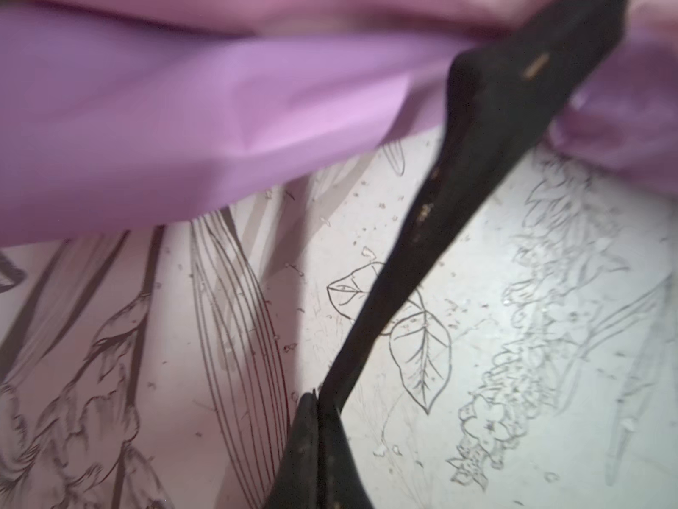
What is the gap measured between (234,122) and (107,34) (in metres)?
0.052

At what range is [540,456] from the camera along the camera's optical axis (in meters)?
0.128

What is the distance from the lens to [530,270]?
12.7 centimetres

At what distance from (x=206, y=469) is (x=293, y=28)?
169 mm

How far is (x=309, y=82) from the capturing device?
0.076 m

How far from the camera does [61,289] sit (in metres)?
0.129

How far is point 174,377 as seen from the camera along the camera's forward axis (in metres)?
0.129

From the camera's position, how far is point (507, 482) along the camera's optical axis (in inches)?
5.06

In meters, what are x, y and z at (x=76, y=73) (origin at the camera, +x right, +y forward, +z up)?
(-0.069, 0.069, 0.045)

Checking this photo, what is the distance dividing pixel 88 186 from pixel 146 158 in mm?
15

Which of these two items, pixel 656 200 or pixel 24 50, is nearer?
pixel 24 50

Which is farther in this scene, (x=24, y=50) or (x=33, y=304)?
(x=33, y=304)

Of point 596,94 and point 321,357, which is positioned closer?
point 596,94

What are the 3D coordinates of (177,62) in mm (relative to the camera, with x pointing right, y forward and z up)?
(-44, 74, 49)

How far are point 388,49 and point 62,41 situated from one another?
3.59 inches

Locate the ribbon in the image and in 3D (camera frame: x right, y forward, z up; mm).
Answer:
[299, 110], at (-10, 71, 34)

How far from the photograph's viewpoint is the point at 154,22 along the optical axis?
8.1 centimetres

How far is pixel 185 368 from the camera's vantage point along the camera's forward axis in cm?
12.9
